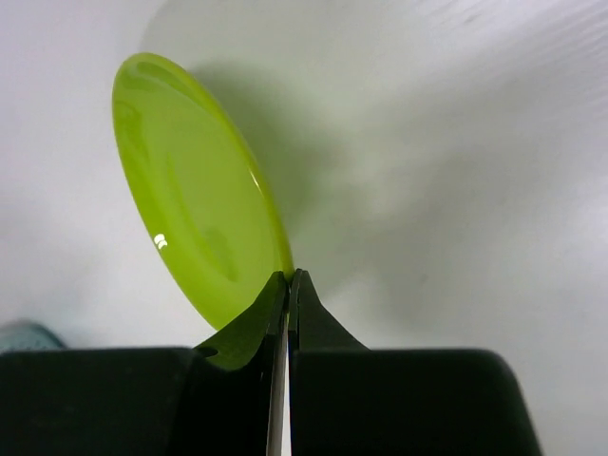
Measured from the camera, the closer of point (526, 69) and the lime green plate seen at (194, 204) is point (526, 69).
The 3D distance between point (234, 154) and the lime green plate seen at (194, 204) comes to 0.056 meters.
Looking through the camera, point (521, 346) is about 0.181 meters away.
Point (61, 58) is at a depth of 0.236 meters.
